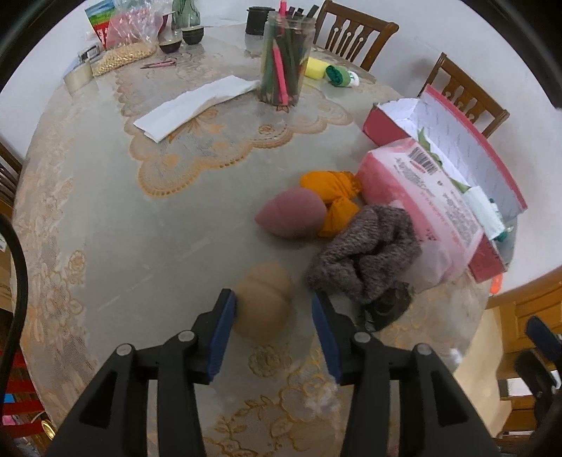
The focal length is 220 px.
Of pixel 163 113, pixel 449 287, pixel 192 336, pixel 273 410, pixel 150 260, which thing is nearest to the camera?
pixel 192 336

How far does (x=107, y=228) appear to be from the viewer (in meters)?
0.163

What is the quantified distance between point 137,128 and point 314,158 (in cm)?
23.3

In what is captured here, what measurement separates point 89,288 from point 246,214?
163mm

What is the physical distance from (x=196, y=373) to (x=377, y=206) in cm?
13.7

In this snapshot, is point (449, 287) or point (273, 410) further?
point (449, 287)

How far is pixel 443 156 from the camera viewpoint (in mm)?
272

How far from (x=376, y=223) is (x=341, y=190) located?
0.067 m

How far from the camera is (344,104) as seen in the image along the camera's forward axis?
0.286 meters

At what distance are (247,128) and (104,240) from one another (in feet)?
0.651

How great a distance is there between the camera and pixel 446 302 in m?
0.172

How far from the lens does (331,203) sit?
177 millimetres

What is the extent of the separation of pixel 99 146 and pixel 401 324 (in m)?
0.410

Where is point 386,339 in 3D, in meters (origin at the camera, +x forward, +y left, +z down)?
(0.153, -0.099, 0.086)

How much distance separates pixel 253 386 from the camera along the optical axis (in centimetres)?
13.1

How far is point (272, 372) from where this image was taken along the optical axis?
5.39 inches

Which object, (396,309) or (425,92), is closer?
(396,309)

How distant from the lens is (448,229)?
135mm

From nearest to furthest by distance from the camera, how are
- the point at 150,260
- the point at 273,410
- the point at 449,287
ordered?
the point at 273,410 < the point at 150,260 < the point at 449,287

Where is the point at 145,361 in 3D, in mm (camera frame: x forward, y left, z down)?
(64, 50, 48)

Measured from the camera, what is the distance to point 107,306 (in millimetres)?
137

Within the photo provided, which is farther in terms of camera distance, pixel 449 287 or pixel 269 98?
pixel 269 98

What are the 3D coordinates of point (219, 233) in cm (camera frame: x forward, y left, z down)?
(17.4, 4.3, -0.5)
